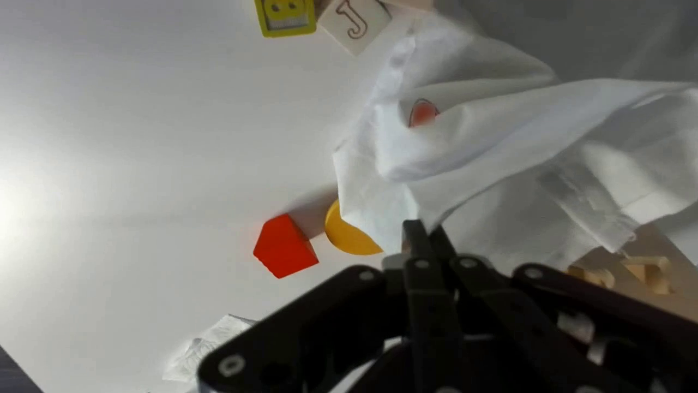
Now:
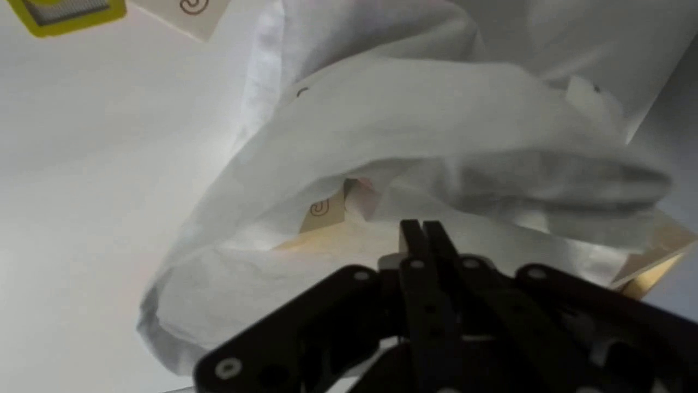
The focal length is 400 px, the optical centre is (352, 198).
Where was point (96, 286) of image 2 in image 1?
[231, 211]
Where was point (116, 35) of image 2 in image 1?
[301, 42]
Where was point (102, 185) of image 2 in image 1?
[259, 139]
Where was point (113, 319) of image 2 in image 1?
[232, 241]
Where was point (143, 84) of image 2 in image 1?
[306, 77]
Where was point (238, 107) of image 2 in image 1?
[363, 106]
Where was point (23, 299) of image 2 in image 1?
[186, 204]
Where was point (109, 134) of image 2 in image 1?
[275, 105]
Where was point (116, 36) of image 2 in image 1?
[301, 42]
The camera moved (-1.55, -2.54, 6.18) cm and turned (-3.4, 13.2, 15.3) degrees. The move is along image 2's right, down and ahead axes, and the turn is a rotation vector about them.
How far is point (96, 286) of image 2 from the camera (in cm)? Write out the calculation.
In image 1: (231, 211)
Lens distortion: small
With the camera's turn undone = (231, 211) rotated by (3.4, -13.2, -15.3) degrees = (128, 235)
Parallax in y = 235 - 286 = -51 px
Pixels from centre = 235 - 198 = 37 px
Depth = (focal length * move down - pixels from centre * move ahead) / parallax = (400 * (-2.54) - 37 * 6.18) / (-51) = (-1016 - 228.66) / (-51) = -1244.66 / (-51) = 24.4 cm
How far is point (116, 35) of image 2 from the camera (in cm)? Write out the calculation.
In image 1: (301, 42)
Lens distortion: small
With the camera's turn undone = (301, 42) rotated by (3.4, -13.2, -15.3) degrees = (153, 36)
Parallax in x = 153 - 116 = 37 px
Pixels from centre = 153 - 352 = -199 px
Depth = (focal length * move right - pixels from centre * move ahead) / parallax = (400 * (-1.55) - (-199) * 6.18) / 37 = (-620 - (-1229.82)) / 37 = 609.82 / 37 = 16.5 cm
